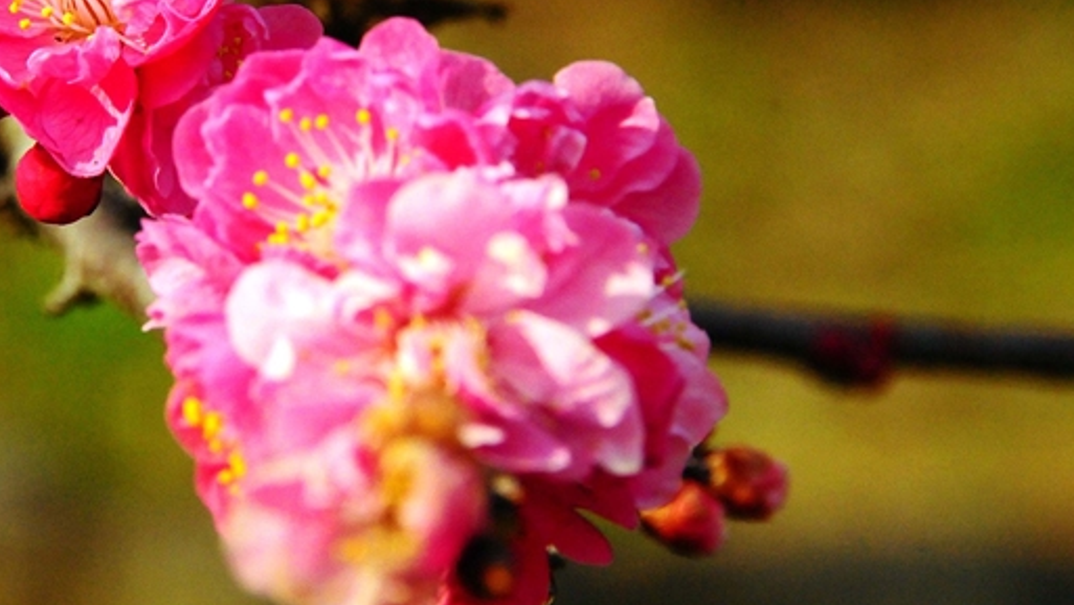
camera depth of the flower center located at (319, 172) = 6 inches
